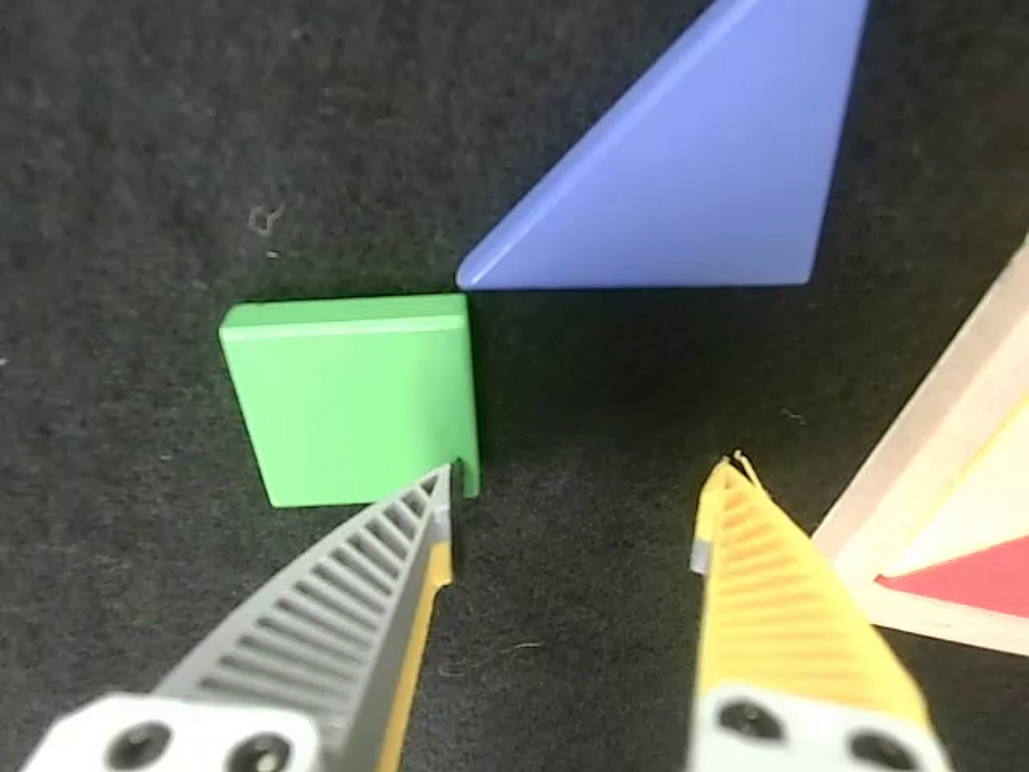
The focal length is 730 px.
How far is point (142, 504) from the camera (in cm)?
13.5
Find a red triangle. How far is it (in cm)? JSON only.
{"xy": [988, 579], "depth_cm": 13.8}
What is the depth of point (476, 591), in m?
0.146
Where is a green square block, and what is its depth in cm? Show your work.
Pixel: (356, 390)
Edge pixels: (242, 408), (472, 391)
Apparent span = √((472 - 242)² + (408 - 391)²) = 231 px
True span ≈ 3.5 cm
Distance from the camera = focal length × true span / apparent span = 730 × 3.5 / 231 = 11.1 cm
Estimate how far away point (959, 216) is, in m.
0.101
